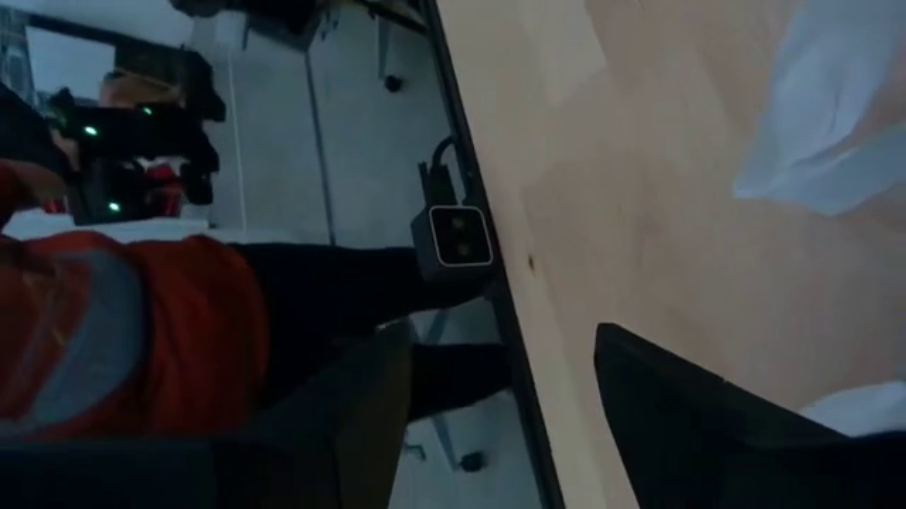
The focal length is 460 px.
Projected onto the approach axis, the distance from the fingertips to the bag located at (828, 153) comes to 0.082 m.
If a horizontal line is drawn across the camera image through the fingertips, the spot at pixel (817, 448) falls below it.
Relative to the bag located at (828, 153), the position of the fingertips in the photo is lower.
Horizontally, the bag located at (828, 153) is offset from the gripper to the right.
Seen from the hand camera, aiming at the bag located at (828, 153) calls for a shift up.
